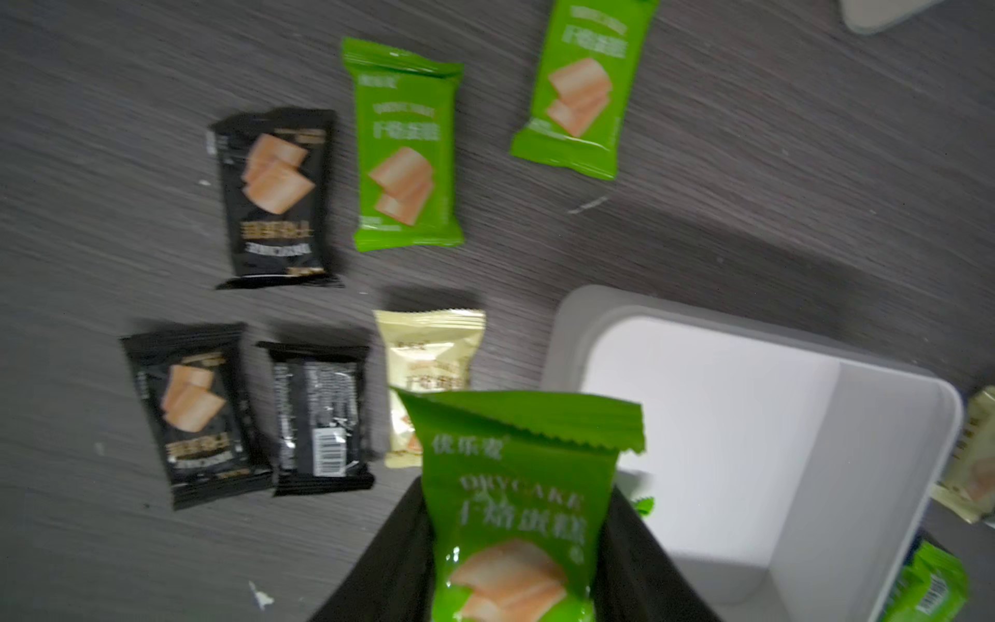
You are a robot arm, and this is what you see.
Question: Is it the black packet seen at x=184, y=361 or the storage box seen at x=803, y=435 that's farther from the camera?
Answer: the storage box

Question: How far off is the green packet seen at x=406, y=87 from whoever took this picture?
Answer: about 15.4 cm

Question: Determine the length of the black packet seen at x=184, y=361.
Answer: about 8.6 cm

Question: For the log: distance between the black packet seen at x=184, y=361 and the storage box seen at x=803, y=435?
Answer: about 35.5 cm

